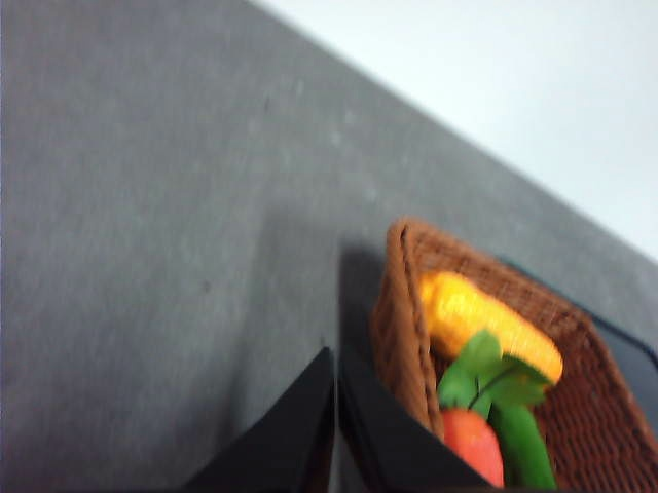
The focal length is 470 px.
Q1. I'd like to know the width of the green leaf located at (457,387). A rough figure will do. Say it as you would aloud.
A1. Nineteen millimetres.

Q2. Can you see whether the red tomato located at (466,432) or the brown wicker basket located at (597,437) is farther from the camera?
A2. The brown wicker basket.

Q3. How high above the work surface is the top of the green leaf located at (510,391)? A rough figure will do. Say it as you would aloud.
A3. Seventy-one millimetres.

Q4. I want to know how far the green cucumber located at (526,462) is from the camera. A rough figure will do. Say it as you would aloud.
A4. Two hundred thirty-six millimetres.

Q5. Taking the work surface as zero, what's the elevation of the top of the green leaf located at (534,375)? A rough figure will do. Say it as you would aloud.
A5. Seventy-three millimetres.

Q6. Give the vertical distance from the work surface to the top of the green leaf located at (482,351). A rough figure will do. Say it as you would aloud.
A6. Seventy-four millimetres.

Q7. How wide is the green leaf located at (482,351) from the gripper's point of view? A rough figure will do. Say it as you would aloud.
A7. Twenty-two millimetres.

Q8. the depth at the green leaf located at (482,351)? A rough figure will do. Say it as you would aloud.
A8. Two hundred forty-two millimetres.

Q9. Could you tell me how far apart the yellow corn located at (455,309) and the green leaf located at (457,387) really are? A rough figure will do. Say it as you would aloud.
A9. Fifty-two millimetres.

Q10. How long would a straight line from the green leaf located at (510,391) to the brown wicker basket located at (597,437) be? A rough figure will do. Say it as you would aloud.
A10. One hundred eleven millimetres.

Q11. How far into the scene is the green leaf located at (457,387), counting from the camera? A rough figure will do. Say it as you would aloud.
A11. Two hundred thirty-nine millimetres.

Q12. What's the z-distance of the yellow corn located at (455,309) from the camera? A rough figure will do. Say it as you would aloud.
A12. Two hundred seventy-eight millimetres.

